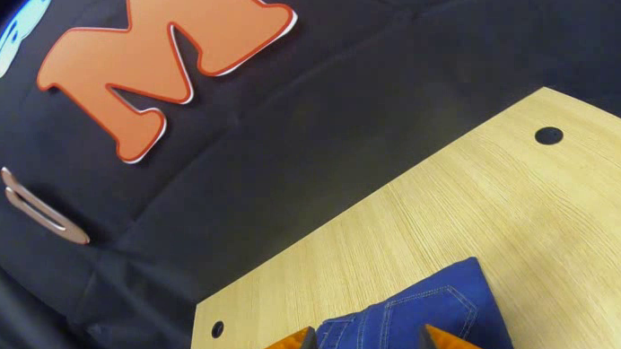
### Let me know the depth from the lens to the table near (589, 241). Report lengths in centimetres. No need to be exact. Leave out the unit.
22

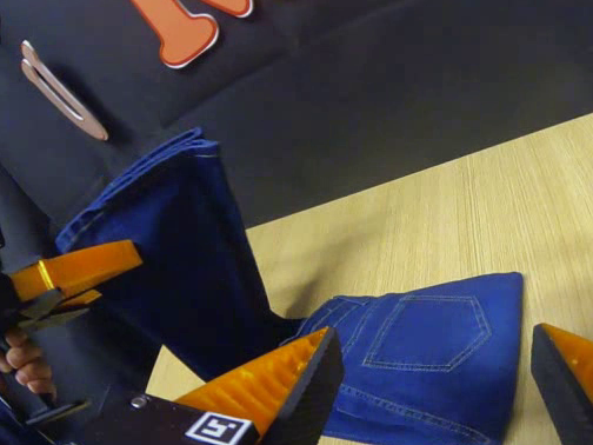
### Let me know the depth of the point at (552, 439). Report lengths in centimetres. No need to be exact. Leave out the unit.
22

